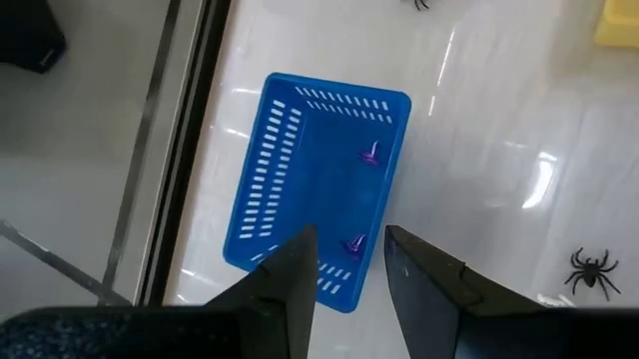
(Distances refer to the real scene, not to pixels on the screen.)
The straight-line distance between the point at [295, 72] and the point at [267, 58] is 1.4 in.
Measured from the camera, the point at [102, 164] is 63.9 in away.
Out of the point at [295, 72] and the point at [418, 42], closest to the camera is the point at [418, 42].
The depth of the point at [126, 85] exceeds that of the point at [464, 213] by 52.6 in.
The point at [267, 58] is at a depth of 12.5 in.
In camera coordinates, the point at [117, 171] has a depth of 62.3 in.
